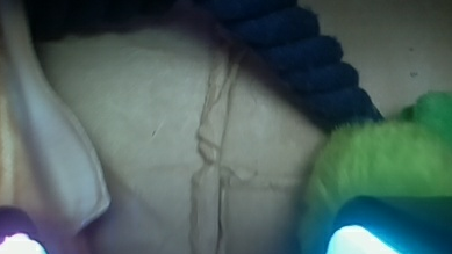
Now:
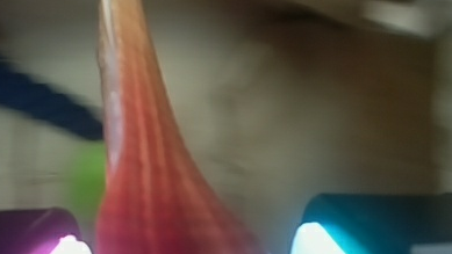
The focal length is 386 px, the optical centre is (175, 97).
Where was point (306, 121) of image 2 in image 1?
out of view
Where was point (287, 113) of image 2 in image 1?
out of view
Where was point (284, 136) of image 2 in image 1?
out of view
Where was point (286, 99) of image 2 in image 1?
out of view
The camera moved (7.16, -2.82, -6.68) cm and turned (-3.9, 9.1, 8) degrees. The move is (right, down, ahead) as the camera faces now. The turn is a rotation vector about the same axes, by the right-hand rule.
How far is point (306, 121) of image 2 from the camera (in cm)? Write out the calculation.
Same point in image 1: out of view, so can't triangulate
Depth: about 20.5 cm
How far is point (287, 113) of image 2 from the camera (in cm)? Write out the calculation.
Same point in image 1: out of view, so can't triangulate
Depth: about 20.3 cm
